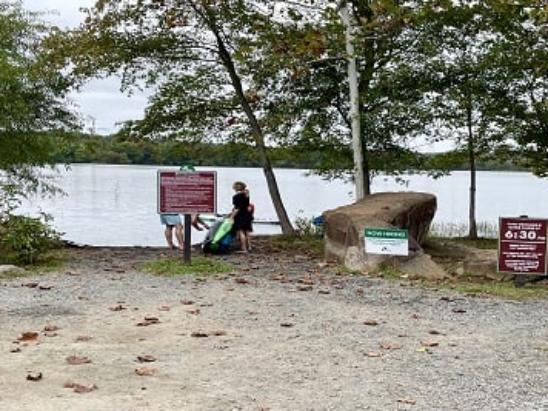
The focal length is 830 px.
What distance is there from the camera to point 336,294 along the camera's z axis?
10.6 m

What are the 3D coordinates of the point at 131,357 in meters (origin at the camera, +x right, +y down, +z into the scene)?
(-1.17, 1.27, 7.00)

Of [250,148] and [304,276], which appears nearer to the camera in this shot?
[304,276]

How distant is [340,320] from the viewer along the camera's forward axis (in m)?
8.75

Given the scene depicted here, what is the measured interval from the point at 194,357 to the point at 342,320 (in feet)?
7.24

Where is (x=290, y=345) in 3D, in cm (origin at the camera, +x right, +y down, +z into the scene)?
(15, 127, 750)

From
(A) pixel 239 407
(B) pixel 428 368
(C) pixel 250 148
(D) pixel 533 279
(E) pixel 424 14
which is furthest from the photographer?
(C) pixel 250 148

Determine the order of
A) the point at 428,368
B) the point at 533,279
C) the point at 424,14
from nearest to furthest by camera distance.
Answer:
the point at 428,368 → the point at 533,279 → the point at 424,14

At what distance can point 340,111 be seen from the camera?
18.4m

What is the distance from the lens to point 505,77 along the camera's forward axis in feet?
60.1

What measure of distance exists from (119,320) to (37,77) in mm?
9567

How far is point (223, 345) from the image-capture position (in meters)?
7.52

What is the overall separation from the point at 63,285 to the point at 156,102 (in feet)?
25.3

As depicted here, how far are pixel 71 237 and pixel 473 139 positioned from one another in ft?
35.6

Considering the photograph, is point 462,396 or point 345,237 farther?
point 345,237

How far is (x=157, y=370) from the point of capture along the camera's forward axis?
6.57 m

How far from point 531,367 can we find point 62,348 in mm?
4000

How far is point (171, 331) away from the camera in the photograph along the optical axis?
321 inches

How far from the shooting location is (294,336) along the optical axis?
7.92 meters

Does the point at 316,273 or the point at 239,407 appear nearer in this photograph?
the point at 239,407

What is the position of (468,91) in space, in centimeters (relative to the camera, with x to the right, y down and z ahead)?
(419, -246, 1762)

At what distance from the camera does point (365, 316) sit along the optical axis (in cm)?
905

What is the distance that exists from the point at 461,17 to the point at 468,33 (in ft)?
4.63
